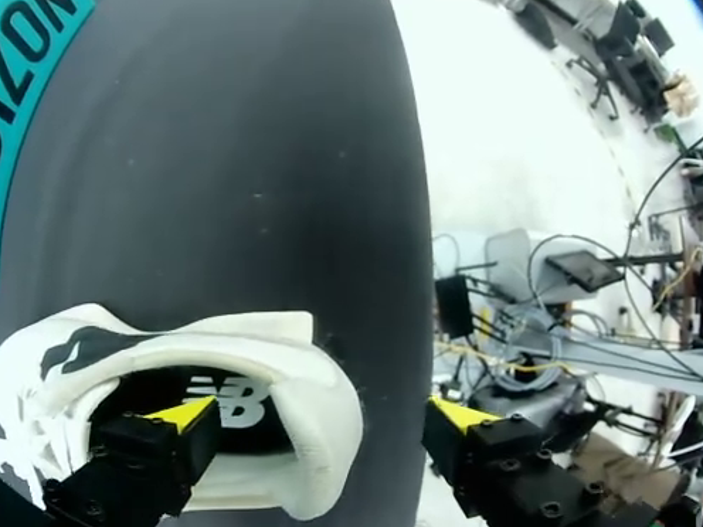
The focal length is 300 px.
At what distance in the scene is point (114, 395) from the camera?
0.255ft

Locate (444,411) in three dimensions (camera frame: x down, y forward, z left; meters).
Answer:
(0.047, 0.086, -0.031)

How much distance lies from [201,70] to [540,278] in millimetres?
895

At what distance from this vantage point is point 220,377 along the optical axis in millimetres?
136

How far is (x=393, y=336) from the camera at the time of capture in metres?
0.200

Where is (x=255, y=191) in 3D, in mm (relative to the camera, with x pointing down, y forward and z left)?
(-49, 190, 63)

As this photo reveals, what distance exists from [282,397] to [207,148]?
0.180 m

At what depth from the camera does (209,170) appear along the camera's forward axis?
0.604ft

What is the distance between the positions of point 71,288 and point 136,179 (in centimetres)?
9.8

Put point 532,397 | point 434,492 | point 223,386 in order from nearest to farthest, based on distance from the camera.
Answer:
point 223,386 < point 532,397 < point 434,492

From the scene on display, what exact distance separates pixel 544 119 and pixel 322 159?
71.62 inches

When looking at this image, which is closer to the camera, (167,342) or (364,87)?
(167,342)

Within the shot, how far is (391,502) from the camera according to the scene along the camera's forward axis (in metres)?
0.187

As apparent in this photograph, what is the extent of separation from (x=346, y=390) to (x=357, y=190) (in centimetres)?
14.2

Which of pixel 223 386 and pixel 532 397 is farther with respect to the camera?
pixel 532 397

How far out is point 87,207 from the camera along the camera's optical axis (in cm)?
16.0

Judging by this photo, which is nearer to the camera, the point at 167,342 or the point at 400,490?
the point at 167,342

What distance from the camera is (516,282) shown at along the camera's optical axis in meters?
0.789

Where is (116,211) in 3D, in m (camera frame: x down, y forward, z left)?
(-0.042, 0.166, 0.167)

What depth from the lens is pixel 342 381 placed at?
0.341 ft

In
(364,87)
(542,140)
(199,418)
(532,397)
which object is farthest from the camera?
(542,140)

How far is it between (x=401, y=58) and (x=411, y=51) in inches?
51.24

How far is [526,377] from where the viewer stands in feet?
2.688
